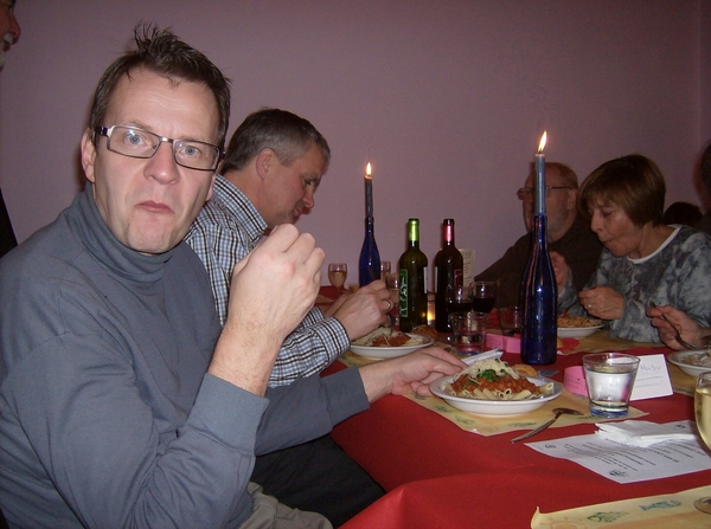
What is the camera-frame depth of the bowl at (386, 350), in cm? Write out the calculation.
Edge pixels: (352, 352), (432, 340)
Physical size across the line of sight ≈ 17.7 cm
Size in pixels = √((432 - 352)² + (352 - 340)²) = 81 px
Focal length ≈ 740 px
Distance = focal length · physical size / size in pixels = 740 · 17.7 / 81 = 161.7 cm
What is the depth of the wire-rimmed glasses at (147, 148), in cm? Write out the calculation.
Edge pixels: (98, 133), (220, 158)
Physical size across the line of sight ≈ 14.0 cm
Size in pixels = √((220 - 98)² + (158 - 133)²) = 125 px
Distance = focal length · physical size / size in pixels = 740 · 14.0 / 125 = 82.9 cm
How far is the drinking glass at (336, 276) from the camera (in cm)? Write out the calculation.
Edge pixels: (340, 263), (340, 293)
Physical size across the line of sight ≈ 10.2 cm
Size in pixels = 293 - 263 = 30 px
Distance = focal length · physical size / size in pixels = 740 · 10.2 / 30 = 251.6 cm
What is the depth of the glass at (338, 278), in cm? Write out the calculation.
Edge pixels: (340, 263), (340, 293)
Physical size across the line of sight ≈ 10.2 cm
Size in pixels = 293 - 263 = 30 px
Distance = focal length · physical size / size in pixels = 740 · 10.2 / 30 = 251.6 cm
